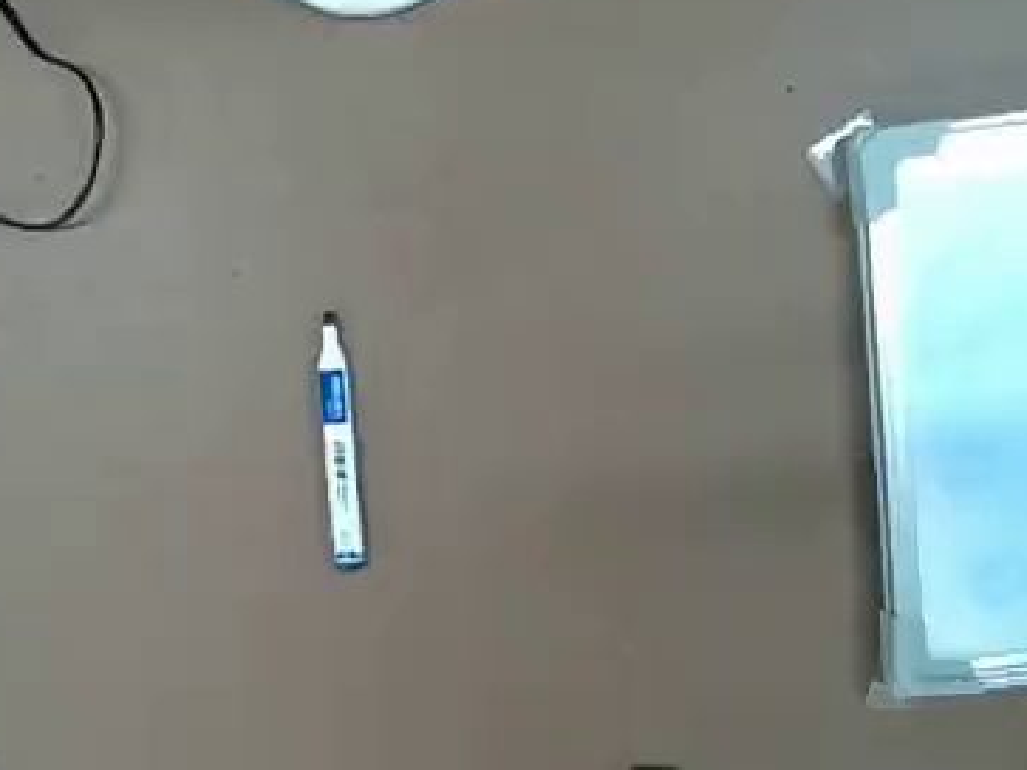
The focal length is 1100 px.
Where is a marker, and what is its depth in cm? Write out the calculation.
Location: (332, 366)
Edges: (328, 312), (350, 566)
Size in the image = sqrt((350 - 328)^2 + (566 - 312)^2) = 255 px
True size: about 13.5 cm
Distance = focal length * true size / size in the image = 1100 * 13.5 / 255 = 58.2 cm
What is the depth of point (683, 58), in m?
0.56
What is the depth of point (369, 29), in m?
0.56
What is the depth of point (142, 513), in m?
0.60
